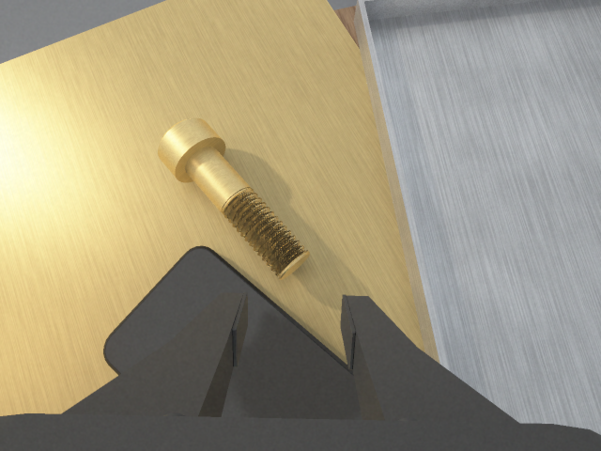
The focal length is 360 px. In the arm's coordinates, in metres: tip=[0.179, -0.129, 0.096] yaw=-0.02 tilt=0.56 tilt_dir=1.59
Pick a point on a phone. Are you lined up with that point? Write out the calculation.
Phone: pixel (269, 351)
Where the gripper would land: (297, 316)
Gap right in the picture ~ -0.013 m
Gap up in the picture ~ -0.016 m
Picture right, in the arm's axes = (cos(yaw), sin(yaw)) = (cos(-0.02), sin(-0.02)) = (1.000, -0.020)
Picture up, in the arm's axes = (-sin(yaw), cos(yaw)) = (0.020, 1.000)
Move = gap right * picture right + gap up * picture up = -0.013 * (1.000, -0.020) + (-0.016) * (0.020, 1.000) = (-0.013, -0.016) m
New position = tip + move = (0.179, -0.129) + (-0.013, -0.016) = (0.166, -0.145) m
Distance to move = sqrt((-0.013)**2 + (-0.016)**2) = 0.021 m
Lined up (within 0.02 m)? 0.021 >= 0.02, so no
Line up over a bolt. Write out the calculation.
Bolt: pixel (229, 193)
Where the gripper would land: (297, 316)
Gap right in the picture ~ -0.033 m
Gap up in the picture ~ 0.055 m
Picture right, in the arm's axes = (cos(yaw), sin(yaw)) = (cos(-0.02), sin(-0.02)) = (1.000, -0.020)
Picture up, in the arm's axes = (-sin(yaw), cos(yaw)) = (0.020, 1.000)
Move = gap right * picture right + gap up * picture up = -0.033 * (1.000, -0.020) + 0.055 * (0.020, 1.000) = (-0.032, 0.056) m
New position = tip + move = (0.179, -0.129) + (-0.032, 0.056) = (0.147, -0.073) m
Distance to move = sqrt((-0.032)**2 + 0.056**2) = 0.064 m
Lined up already (within 0.02 m)? 0.064 >= 0.02, so no
